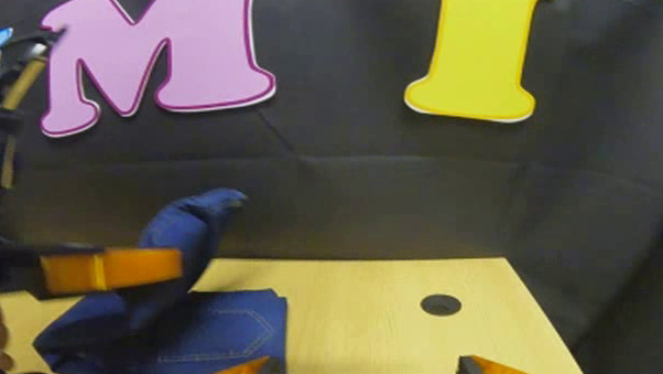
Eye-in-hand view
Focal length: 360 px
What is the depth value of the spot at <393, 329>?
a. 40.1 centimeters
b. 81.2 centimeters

a

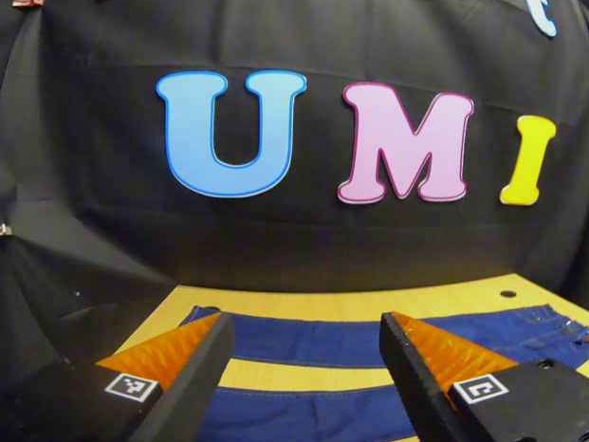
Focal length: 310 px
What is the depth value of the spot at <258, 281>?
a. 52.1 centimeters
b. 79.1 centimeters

b

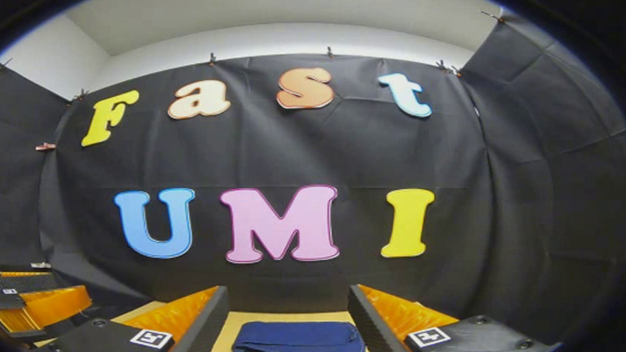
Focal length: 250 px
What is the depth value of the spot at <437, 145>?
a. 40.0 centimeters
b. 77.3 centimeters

b

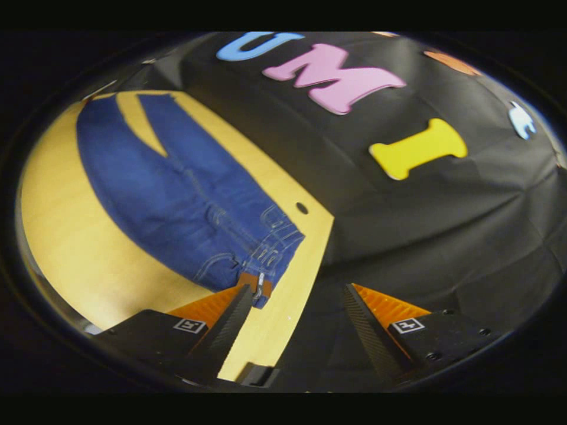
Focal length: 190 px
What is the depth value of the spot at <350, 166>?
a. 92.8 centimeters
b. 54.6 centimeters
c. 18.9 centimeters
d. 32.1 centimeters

b

